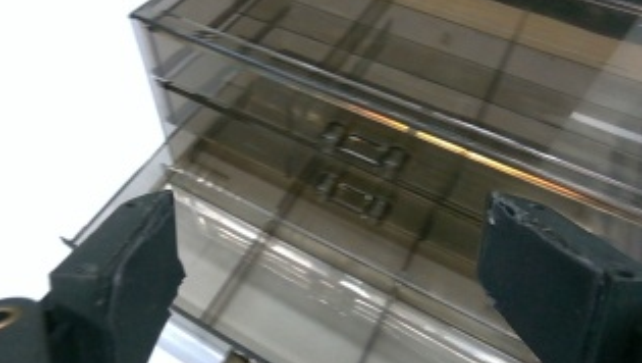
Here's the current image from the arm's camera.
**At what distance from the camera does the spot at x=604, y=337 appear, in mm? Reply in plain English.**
Looking through the camera, the spot at x=604, y=337 is about 69 mm away.

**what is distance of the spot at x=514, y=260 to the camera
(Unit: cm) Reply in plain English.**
From the viewpoint of this photo, the spot at x=514, y=260 is 8.7 cm away.

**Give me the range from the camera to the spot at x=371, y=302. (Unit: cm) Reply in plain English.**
The estimated depth of the spot at x=371, y=302 from the camera is 22.5 cm.

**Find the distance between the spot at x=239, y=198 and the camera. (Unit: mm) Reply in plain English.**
From where the picture was taken, the spot at x=239, y=198 is about 257 mm away.

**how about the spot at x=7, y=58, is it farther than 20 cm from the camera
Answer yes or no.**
yes

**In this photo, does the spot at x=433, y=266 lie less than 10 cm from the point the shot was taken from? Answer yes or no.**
no

